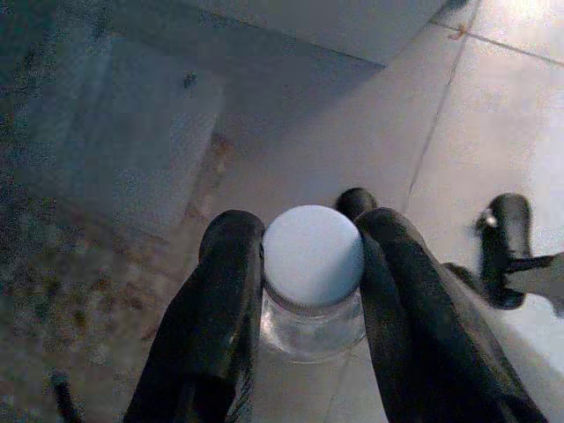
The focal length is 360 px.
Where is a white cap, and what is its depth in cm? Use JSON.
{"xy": [314, 253], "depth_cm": 8.8}
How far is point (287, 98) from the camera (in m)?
0.591
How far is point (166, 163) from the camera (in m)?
0.611
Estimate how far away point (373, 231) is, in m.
0.087
